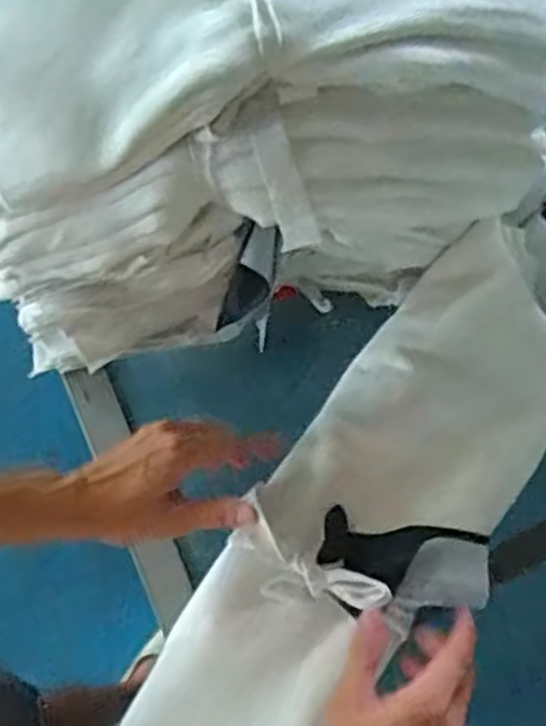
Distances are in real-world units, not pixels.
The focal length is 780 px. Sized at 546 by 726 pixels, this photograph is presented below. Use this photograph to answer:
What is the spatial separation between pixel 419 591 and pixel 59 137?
39.9 centimetres

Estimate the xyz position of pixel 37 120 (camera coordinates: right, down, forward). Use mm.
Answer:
(-148, -154, 514)

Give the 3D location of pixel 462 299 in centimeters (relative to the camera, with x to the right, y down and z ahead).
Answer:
(15.0, -5.0, 60.3)

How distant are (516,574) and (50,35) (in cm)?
55.7

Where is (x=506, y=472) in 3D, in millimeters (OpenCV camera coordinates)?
(187, 87, 608)

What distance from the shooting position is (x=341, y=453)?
61.7 centimetres

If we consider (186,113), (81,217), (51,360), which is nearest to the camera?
(186,113)

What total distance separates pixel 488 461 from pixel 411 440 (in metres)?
0.063

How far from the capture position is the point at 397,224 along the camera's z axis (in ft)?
1.747

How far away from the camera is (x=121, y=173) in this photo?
0.509m

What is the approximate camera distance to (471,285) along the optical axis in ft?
1.969

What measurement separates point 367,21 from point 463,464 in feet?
1.096

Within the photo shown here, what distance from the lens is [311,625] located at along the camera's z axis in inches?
22.79

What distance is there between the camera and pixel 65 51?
50.8cm

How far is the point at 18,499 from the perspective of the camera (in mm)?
531

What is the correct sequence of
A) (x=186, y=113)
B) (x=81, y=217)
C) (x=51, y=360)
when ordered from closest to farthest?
(x=186, y=113) < (x=81, y=217) < (x=51, y=360)

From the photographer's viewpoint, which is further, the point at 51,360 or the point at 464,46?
the point at 51,360

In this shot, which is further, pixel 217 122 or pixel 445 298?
pixel 445 298

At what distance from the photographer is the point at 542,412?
608 millimetres

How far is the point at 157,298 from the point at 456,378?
0.244m

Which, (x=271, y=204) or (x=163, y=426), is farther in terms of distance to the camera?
(x=163, y=426)

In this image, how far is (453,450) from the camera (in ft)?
2.009

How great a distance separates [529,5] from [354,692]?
1.542 feet
